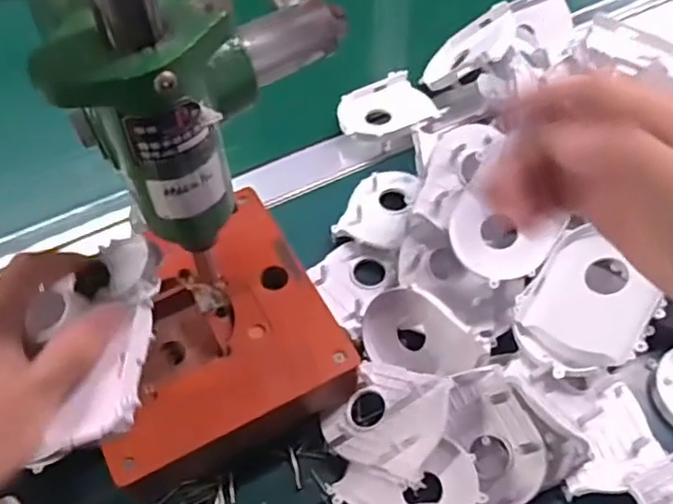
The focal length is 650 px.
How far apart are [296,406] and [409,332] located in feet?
0.295

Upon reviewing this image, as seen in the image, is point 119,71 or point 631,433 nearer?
point 119,71

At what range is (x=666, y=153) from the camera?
236 millimetres

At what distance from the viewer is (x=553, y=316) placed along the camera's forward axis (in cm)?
39.4

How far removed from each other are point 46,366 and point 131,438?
3.51 inches

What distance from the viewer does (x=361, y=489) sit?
1.245ft

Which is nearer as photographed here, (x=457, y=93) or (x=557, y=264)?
(x=557, y=264)

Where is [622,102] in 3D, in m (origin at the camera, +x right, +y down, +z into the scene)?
(0.111, -0.058, 0.264)

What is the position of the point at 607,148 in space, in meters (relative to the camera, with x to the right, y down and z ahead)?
(0.097, -0.037, 0.241)

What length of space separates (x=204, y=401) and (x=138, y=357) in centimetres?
7.6

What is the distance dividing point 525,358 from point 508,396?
0.025m

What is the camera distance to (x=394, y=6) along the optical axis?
1.078m

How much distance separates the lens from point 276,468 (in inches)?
15.93

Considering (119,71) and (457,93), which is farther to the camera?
(457,93)

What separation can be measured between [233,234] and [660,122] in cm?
24.8

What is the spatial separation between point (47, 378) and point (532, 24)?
0.496 metres

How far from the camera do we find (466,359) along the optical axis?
0.404 metres

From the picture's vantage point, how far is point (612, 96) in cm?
26.5

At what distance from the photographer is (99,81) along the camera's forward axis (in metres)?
0.217

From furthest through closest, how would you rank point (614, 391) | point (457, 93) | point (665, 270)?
point (457, 93) → point (614, 391) → point (665, 270)

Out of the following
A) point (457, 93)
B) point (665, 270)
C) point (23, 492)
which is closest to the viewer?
point (665, 270)

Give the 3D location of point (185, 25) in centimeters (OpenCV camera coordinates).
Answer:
(-5.4, -8.0, 23.2)

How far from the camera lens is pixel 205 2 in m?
0.237
